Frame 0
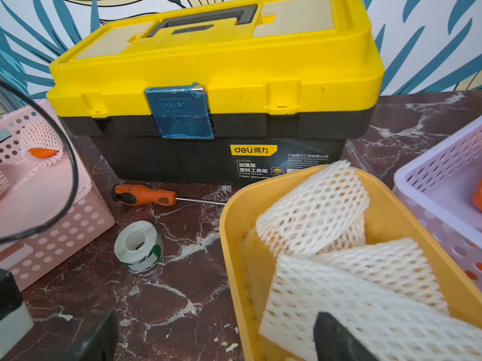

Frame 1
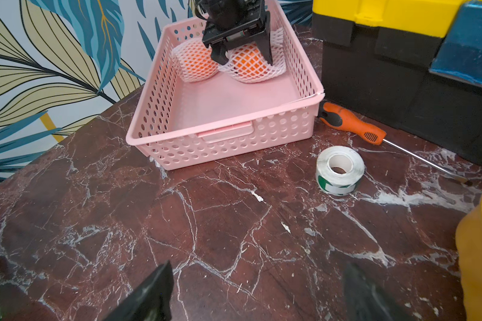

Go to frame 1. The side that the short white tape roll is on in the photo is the right.
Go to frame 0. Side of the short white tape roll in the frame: left.
